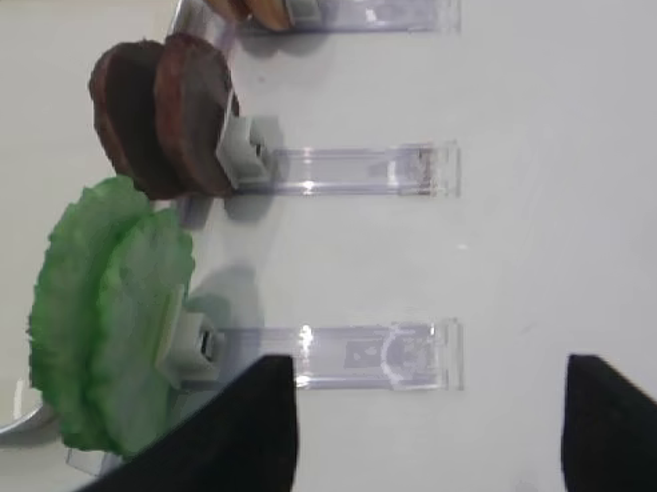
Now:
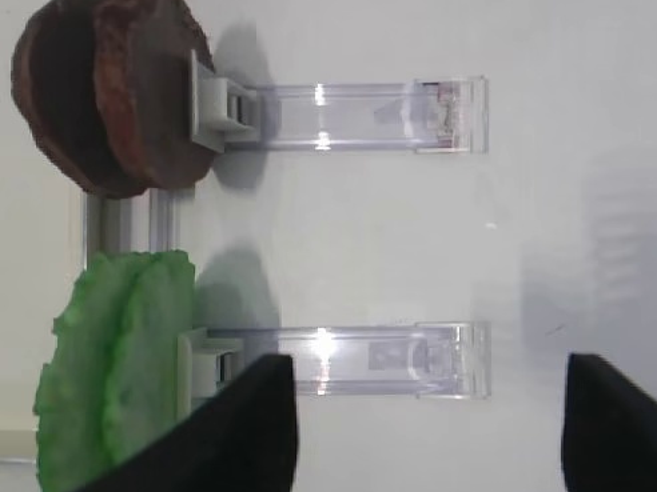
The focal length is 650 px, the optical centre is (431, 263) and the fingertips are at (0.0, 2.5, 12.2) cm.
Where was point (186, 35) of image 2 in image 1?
[224, 89]
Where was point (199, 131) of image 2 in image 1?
[222, 153]
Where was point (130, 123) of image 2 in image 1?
[177, 99]
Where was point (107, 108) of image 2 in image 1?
[160, 90]
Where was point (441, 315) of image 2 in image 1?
[415, 316]
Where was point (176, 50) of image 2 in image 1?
[216, 94]
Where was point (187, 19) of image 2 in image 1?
[227, 78]
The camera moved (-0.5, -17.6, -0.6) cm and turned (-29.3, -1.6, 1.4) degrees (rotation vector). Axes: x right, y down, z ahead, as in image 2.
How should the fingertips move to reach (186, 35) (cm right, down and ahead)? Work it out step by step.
In image 1: (224, 89)
Lens distortion: small
Corrected for the turn = (224, 89) rotated by (29.3, 1.6, -1.4) degrees = (166, -358)
Disparity in y = -358 - 35 = -393 px
Pixels from centre = -358 - 263 = -621 px
Depth = (focal length * move down - pixels from centre * move ahead) / disparity = (650 * (-17.6) - (-621) * (-0.6)) / (-393) = (-11440 - 372.6) / (-393) = -11812.6 / (-393) = 30.1 cm
Right of the camera ≈ -11.2 cm
Down from the camera ≈ -10.4 cm
From the fingertips = (right, down, depth) - fingertips = (-11.2, -10.4, 30.1) - (0.0, 2.5, 12.2) = (-11.2, -12.9, 17.9) cm
Would closing now pinch that exact spot? no
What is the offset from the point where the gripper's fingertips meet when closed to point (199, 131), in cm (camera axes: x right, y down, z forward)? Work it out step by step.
In image 1: (222, 153)
Lens distortion: small
Corrected for the turn = (222, 153) rotated by (29.3, 1.6, -1.4) degrees = (182, -251)
Disparity in y = -251 - 131 = -382 px
Pixels from centre = -251 - 263 = -514 px
Depth = (focal length * move down - pixels from centre * move ahead) / disparity = (650 * (-17.6) - (-514) * (-0.6)) / (-382) = (-11440 - 308.4) / (-382) = -11748.4 / (-382) = 30.8 cm
Right of the camera = (x - centre x) * depth / focal length = (199 - 431) * 30.8 / 650 = -11.0 cm
Down from the camera = (y - centre y) * depth / focal length = (131 - 263) * 30.8 / 650 = -6.3 cm
From the fingertips = (right, down, depth) - fingertips = (-11.0, -6.3, 30.8) - (0.0, 2.5, 12.2) = (-11.0, -8.8, 18.6) cm
Would closing now pinch that exact spot? no
